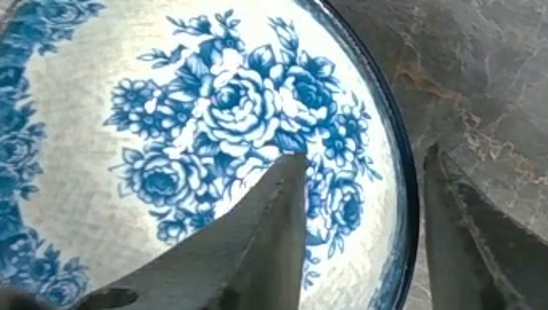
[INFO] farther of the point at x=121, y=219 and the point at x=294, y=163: point at x=121, y=219
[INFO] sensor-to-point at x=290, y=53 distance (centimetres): 17.5
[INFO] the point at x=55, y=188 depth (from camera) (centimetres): 19.4
